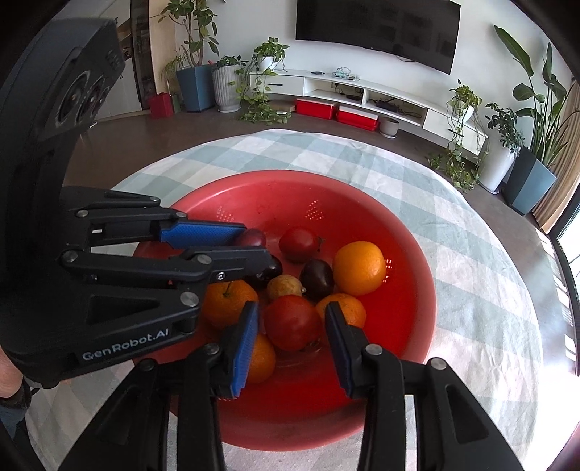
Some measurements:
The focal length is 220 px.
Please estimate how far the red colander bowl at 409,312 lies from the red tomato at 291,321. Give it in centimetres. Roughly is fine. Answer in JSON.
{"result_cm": 7}
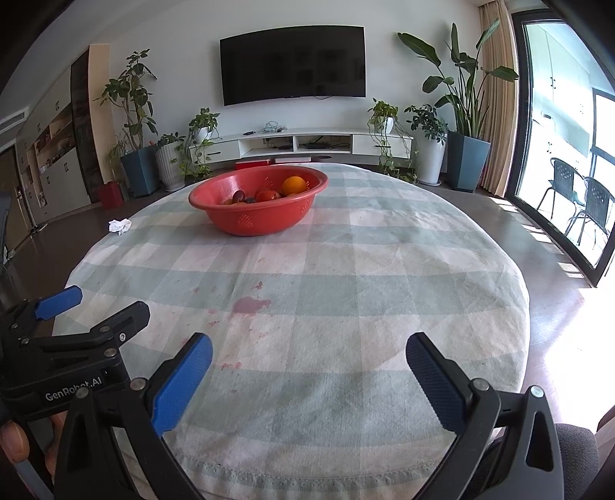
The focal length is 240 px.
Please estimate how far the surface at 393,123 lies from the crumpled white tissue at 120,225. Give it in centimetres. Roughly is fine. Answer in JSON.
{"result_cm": 206}
